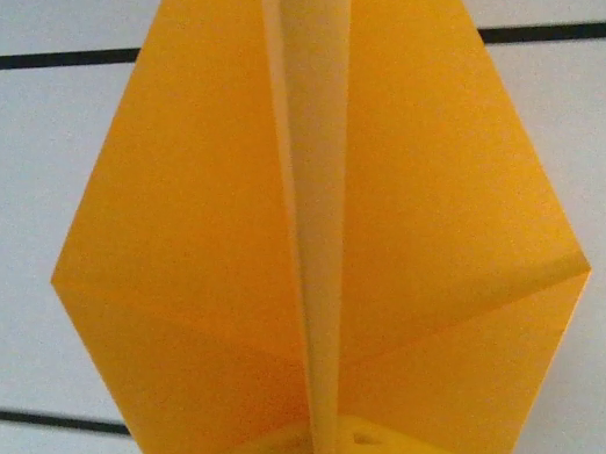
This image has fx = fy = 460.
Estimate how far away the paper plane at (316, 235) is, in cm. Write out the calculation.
Actual size ≈ 10.0 cm
Endpoints: (101, 151), (562, 333)
Apparent size = √((562 - 101)² + (333 - 151)²) = 496 px
Depth = focal length × actual size / apparent size = 460 × 10.0 / 496 = 9.3 cm
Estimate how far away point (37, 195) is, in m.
0.126
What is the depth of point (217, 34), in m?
0.091
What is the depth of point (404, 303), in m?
0.088
